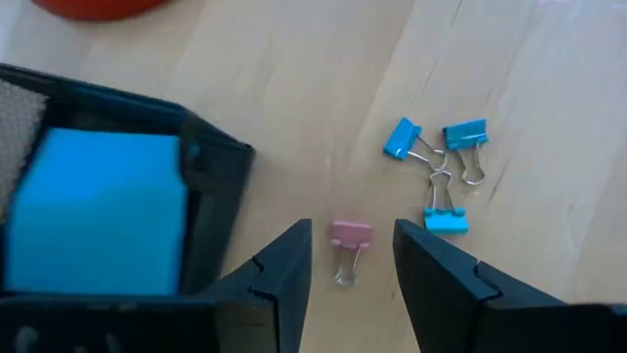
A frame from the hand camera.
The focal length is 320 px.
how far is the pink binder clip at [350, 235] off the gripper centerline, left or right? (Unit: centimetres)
0.4 right
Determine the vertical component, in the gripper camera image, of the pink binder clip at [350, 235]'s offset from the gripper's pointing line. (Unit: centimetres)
0.9 down
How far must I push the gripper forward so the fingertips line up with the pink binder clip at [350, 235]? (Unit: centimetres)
1.6
